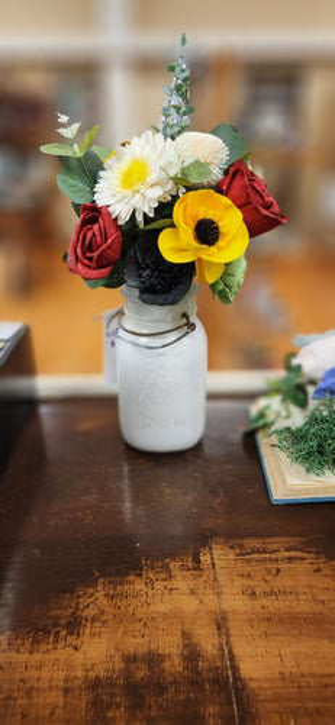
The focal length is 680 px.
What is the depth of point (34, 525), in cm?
74.3
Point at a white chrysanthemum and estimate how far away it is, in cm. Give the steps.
Position in the image: (138, 177)
Endpoints: (110, 212), (168, 139)
Apparent size = sqrt((168 - 110)^2 + (212 - 139)^2) = 93 px
Real size: about 9.3 cm
Distance from the camera = focal length * real size / apparent size = 680 * 9.3 / 93 = 68.0 cm
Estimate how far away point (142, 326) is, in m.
0.78
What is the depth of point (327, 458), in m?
0.76
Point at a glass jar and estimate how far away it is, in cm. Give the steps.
Position in the image: (161, 373)
Endpoints: (158, 306), (164, 451)
Apparent size = sqrt((164 - 158)^2 + (451 - 306)^2) = 145 px
Real size: about 17.1 cm
Distance from the camera = focal length * real size / apparent size = 680 * 17.1 / 145 = 80.2 cm
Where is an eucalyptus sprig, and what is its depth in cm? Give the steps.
Position in the image: (177, 99)
Endpoints: (171, 137), (184, 34)
Apparent size = sqrt((184 - 171)^2 + (137 - 34)^2) = 104 px
Real size: about 11.0 cm
Distance from the camera = focal length * real size / apparent size = 680 * 11.0 / 104 = 71.9 cm
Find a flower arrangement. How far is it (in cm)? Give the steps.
Position in the image: (163, 205)
Endpoints: (41, 150), (282, 222)
Apparent size = sqrt((282 - 41)^2 + (222 - 150)^2) = 252 px
Real size: about 26.0 cm
Distance from the camera = focal length * real size / apparent size = 680 * 26.0 / 252 = 70.2 cm
